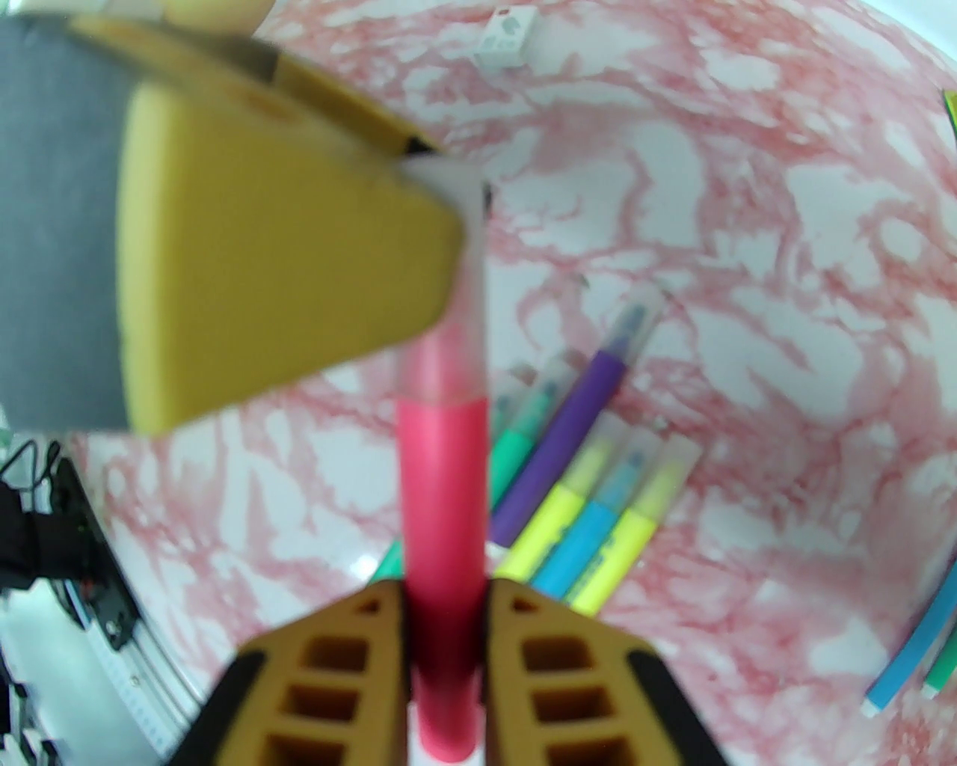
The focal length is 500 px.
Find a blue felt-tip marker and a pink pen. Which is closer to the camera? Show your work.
Blue felt-tip marker: at (566, 565), depth ~ 18.3 cm
Pink pen: at (443, 381), depth ~ 7.1 cm
Depths: 7.1 < 18.3
Closer: pink pen
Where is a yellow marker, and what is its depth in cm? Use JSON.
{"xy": [639, 522], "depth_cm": 17.7}
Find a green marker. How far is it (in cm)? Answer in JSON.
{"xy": [517, 443], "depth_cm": 20.6}
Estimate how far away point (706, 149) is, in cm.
21.4
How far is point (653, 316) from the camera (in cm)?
20.2
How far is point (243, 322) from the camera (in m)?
0.043
